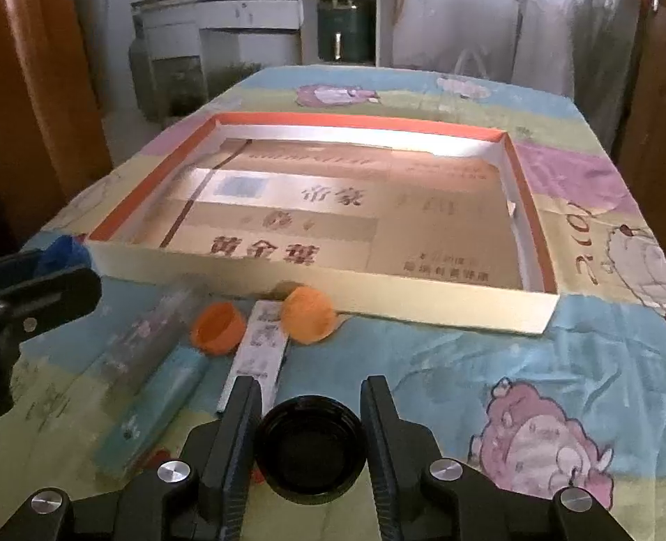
Kindly provide the distance between the surface at (274,39) and the surface at (622,354). Measure in cm. Roughly is fine. Spell it out. -> Two hundred twelve centimetres.
Is the surface at (599,326) nearer to the camera than the surface at (537,197), or the other way round? -> The surface at (599,326).
what is distance of the surface at (125,180) to the camera
Measure in cm. Roughly is fine. Spell it out. -> Thirty-eight centimetres.
Along the viewing direction, how far away is the surface at (274,39) in cm? Roughly is fine. Spell it out. -> One hundred ninety centimetres.
Need to know if the surface at (467,116) is further from the camera than the surface at (240,296). -> Yes.
Can you tell how far the surface at (622,354) is from the camera in cm? Roughly is fine. Spell it out. -> Twenty-two centimetres.
